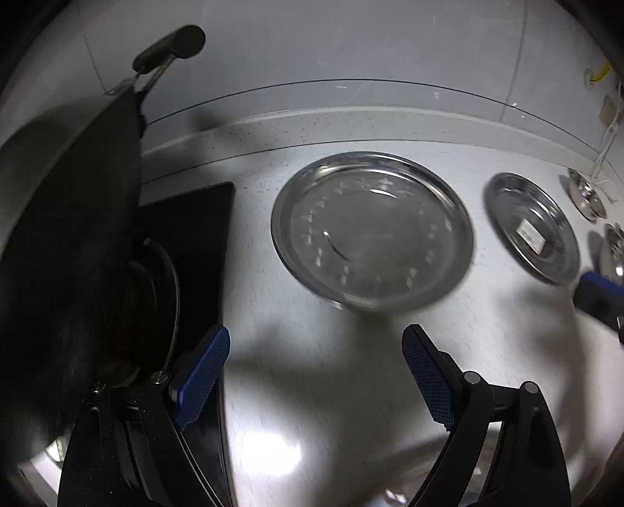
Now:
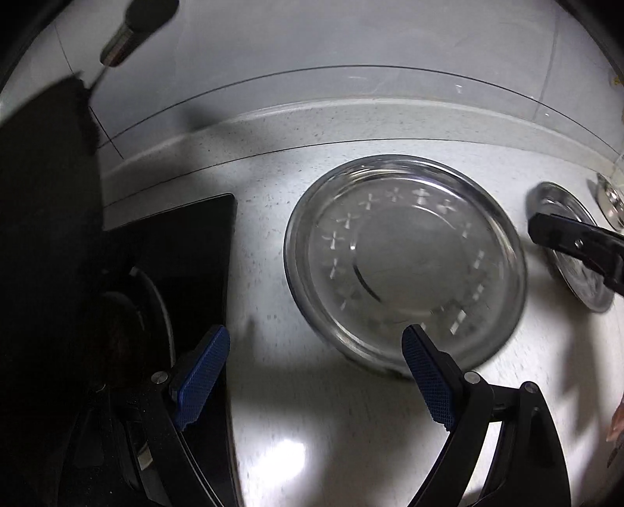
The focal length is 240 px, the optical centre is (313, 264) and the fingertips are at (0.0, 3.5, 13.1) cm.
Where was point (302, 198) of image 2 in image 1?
[286, 185]
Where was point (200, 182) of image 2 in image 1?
[204, 173]
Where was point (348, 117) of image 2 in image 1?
[328, 122]
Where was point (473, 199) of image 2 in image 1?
[429, 185]
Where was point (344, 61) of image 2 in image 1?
[326, 76]
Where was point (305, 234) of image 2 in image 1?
[288, 213]
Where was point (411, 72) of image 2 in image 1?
[382, 83]
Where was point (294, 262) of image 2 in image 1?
[279, 230]
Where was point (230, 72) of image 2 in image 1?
[234, 83]
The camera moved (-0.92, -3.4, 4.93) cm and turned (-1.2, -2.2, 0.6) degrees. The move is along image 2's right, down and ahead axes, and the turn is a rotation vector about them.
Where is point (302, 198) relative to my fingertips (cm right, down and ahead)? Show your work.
In image 1: (286, 185)
Lens distortion: too large to triangulate
Depth ~ 18.7 cm
Right of the camera ~ -0.8 cm
Down from the camera ~ -5.3 cm
From the fingertips = (right, down, depth) - fingertips = (-0.8, -5.3, 18.7) - (0.0, 3.5, 13.1) = (-0.8, -8.8, 5.6) cm
Is that point where the fingertips would close? no
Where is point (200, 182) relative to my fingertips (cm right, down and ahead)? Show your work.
In image 1: (204, 173)
Lens distortion: too large to triangulate
Depth ~ 24.2 cm
Right of the camera ~ -13.0 cm
Down from the camera ~ -9.3 cm
From the fingertips = (right, down, depth) - fingertips = (-13.0, -9.3, 24.2) - (0.0, 3.5, 13.1) = (-13.0, -12.8, 11.1) cm
Is that point where the fingertips would close? no
